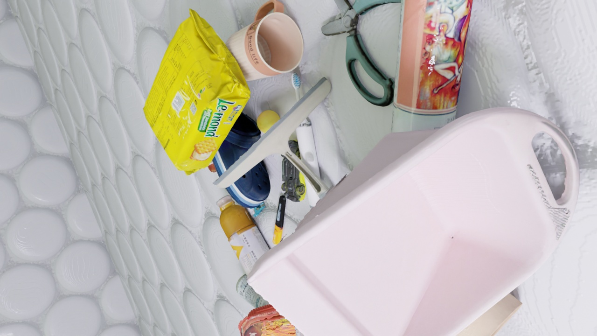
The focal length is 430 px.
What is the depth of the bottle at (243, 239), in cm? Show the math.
Edge pixels: (223, 197), (257, 260)
Real size parallel to the image plane ≈ 15.4 cm
Size in the image = sqrt((257 - 223)^2 + (260 - 197)^2) = 72 px
Depth = focal length * real size / size in the image = 430 * 15.4 / 72 = 92.0 cm
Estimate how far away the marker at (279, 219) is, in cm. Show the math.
Edge pixels: (282, 195), (276, 244)
Real size parallel to the image plane ≈ 9.8 cm
Size in the image = sqrt((282 - 276)^2 + (244 - 195)^2) = 49 px
Depth = focal length * real size / size in the image = 430 * 9.8 / 49 = 86.0 cm
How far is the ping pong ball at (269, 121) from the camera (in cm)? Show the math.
Edge pixels: (258, 128), (275, 111)
Real size parallel to the image plane ≈ 4.0 cm
Size in the image = sqrt((275 - 258)^2 + (128 - 111)^2) = 24 px
Depth = focal length * real size / size in the image = 430 * 4.0 / 24 = 71.7 cm
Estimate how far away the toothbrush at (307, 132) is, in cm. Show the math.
Edge pixels: (295, 73), (315, 204)
Real size parallel to the image plane ≈ 21.2 cm
Size in the image = sqrt((315 - 295)^2 + (204 - 73)^2) = 133 px
Depth = focal length * real size / size in the image = 430 * 21.2 / 133 = 68.5 cm
